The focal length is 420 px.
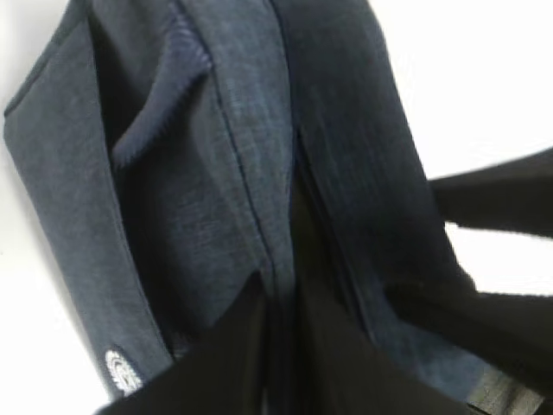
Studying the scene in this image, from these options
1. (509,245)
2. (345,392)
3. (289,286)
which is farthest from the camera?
(509,245)

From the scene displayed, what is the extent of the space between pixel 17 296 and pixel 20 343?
0.030m

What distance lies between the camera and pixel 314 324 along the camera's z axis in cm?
8.7

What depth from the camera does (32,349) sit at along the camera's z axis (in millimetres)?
282

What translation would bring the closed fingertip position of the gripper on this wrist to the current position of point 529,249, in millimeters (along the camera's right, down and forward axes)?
(266, 28, 336)

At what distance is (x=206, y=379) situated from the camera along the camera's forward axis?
2.62 inches

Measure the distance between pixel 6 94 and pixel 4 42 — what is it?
0.118 ft

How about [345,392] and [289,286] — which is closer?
[345,392]

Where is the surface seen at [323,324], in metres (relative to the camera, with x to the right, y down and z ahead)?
(0.010, 0.027, 0.087)

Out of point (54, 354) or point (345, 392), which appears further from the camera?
point (54, 354)

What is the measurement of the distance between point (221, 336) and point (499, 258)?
0.432 meters

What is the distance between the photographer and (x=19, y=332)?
0.279 meters

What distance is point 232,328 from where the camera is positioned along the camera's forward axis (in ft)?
0.280

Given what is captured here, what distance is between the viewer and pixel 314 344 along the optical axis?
8.1 centimetres

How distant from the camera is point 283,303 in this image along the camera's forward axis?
0.331 feet

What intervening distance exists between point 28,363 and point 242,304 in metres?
0.255

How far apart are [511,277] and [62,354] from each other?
0.418 meters

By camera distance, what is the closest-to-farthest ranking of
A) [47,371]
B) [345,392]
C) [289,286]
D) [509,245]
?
[345,392] → [289,286] → [47,371] → [509,245]

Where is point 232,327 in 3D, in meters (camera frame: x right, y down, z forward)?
(-0.009, 0.027, 0.086)

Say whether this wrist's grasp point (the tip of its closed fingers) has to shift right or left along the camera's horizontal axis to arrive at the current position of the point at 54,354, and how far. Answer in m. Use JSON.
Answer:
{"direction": "left", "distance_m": 0.152}

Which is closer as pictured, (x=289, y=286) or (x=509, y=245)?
(x=289, y=286)

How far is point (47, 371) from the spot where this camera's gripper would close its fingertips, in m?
0.242

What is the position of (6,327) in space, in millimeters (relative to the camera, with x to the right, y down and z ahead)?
(-174, 86, 276)

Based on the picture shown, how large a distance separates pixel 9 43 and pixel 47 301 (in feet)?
0.570

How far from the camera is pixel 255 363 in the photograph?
0.238 feet

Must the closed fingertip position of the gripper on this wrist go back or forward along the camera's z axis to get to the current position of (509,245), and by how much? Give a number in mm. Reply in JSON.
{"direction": "forward", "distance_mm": 325}

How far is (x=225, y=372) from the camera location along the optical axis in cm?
6.9
